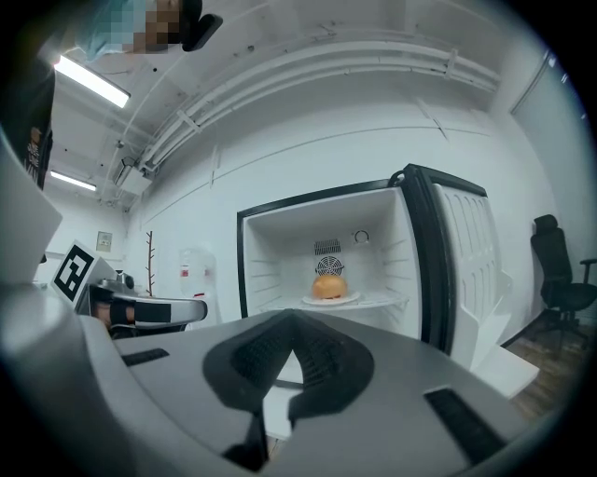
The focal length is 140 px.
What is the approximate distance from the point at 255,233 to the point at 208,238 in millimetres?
1191

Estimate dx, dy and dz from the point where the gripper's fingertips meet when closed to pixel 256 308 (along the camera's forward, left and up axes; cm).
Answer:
(23.1, 9.2, -12.6)

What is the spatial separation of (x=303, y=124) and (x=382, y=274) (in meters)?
1.471

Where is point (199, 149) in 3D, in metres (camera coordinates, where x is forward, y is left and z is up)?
(1.684, 1.461, 1.381)

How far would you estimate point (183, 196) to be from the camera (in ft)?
5.241

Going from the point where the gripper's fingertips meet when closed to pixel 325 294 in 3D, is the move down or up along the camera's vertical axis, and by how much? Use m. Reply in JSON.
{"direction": "down", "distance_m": 0.088}

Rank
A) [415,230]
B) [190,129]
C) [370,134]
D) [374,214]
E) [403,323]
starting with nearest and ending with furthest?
[415,230] → [403,323] → [374,214] → [370,134] → [190,129]

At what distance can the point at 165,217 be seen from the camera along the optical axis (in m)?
1.717

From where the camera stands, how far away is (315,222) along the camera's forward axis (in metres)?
0.408

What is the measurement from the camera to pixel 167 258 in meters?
1.529

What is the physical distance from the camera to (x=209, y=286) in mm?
1187

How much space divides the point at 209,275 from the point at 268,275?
1104 mm

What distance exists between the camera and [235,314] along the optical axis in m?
1.083

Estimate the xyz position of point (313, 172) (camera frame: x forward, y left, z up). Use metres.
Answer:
(1.046, -0.149, 0.531)

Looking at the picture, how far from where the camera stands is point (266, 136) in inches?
50.19

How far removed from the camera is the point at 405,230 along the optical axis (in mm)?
244

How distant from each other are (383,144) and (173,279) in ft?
8.699

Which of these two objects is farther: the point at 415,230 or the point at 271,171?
the point at 271,171

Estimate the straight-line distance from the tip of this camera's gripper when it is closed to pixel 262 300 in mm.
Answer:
297

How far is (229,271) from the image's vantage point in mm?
1159

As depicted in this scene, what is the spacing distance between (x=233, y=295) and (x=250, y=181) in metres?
1.050

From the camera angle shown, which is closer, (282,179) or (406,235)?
(406,235)

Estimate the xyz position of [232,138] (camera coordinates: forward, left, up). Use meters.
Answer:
(1.451, 0.777, 1.271)

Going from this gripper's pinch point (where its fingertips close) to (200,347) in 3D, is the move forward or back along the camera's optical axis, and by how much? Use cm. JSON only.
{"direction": "back", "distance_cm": 5.9}

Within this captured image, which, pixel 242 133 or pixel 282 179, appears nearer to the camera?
pixel 282 179

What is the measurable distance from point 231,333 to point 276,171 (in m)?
1.276

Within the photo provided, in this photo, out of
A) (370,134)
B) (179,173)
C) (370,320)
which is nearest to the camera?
(370,320)
